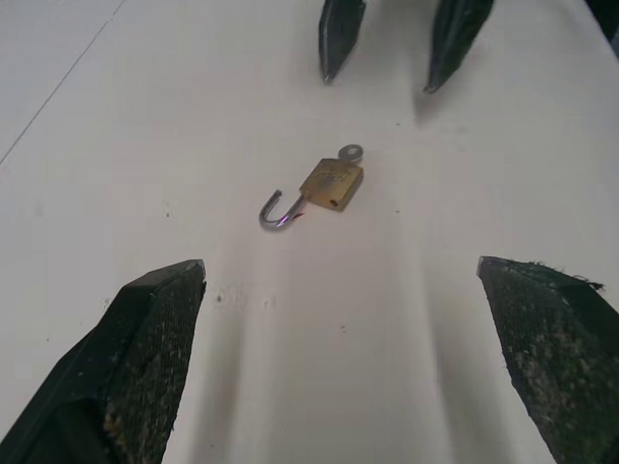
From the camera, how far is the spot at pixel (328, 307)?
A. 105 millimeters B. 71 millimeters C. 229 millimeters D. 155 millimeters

D

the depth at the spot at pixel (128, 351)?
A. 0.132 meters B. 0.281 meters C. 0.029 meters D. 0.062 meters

D

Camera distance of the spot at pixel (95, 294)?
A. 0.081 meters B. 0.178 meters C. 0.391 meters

B

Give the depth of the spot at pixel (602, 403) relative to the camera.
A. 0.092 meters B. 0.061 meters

B

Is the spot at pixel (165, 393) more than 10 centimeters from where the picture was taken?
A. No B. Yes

A

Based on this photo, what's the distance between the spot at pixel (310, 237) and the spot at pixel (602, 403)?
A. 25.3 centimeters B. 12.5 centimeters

B

